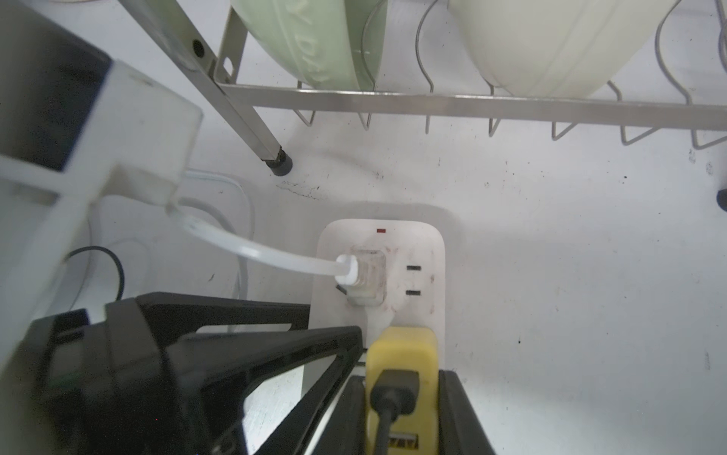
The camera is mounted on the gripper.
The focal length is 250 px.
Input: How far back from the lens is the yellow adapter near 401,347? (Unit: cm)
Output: It's about 7.5 centimeters away.
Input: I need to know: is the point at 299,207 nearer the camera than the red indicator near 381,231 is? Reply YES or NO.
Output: NO
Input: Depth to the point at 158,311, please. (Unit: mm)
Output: I'd say 105 millimeters.
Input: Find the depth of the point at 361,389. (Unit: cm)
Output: About 8.4 centimeters.
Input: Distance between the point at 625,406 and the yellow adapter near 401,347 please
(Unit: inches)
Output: I'd say 6.7 inches.
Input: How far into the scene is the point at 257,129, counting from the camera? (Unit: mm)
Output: About 156 millimeters.
